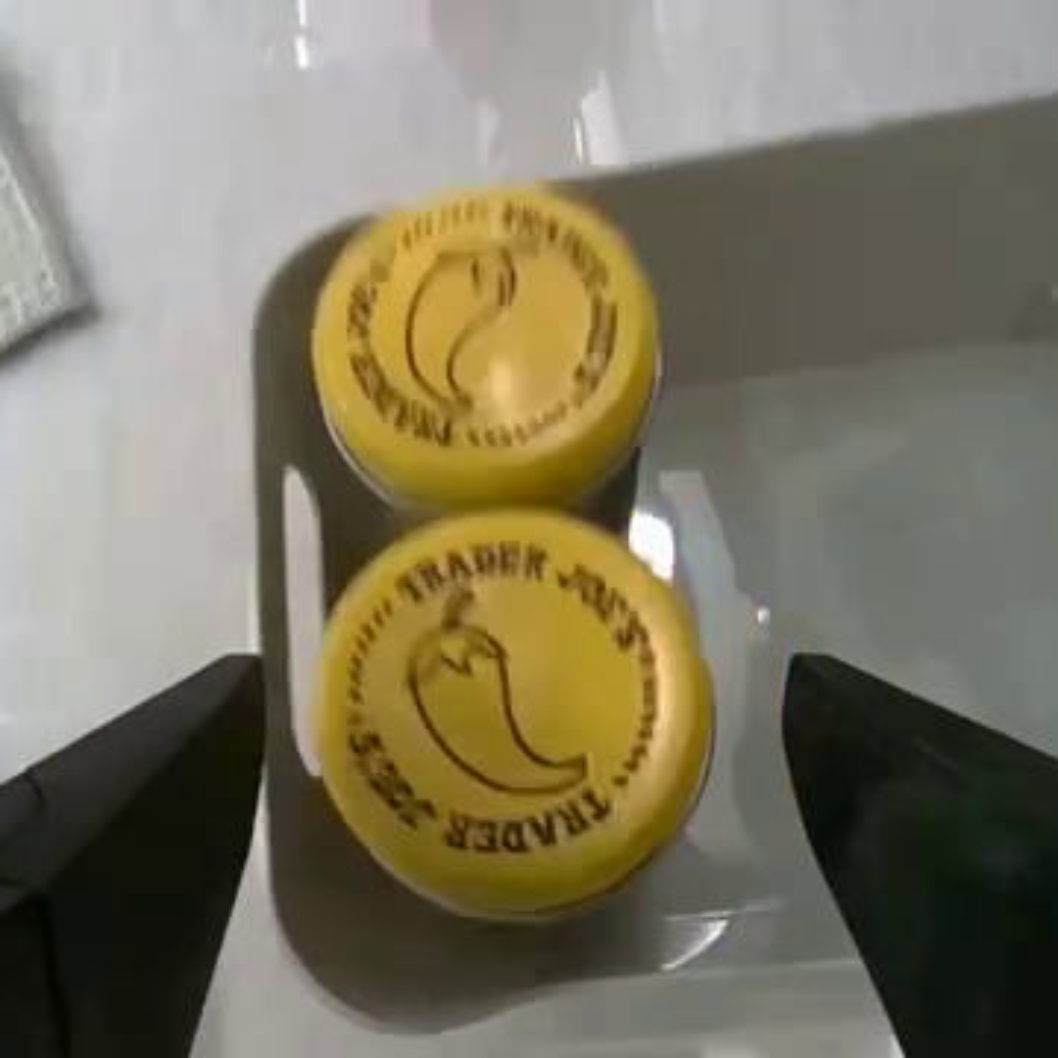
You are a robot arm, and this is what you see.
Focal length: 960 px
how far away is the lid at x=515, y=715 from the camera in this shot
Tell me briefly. 4.4 inches, roughly.
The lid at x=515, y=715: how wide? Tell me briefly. Looks like 1.8 inches.
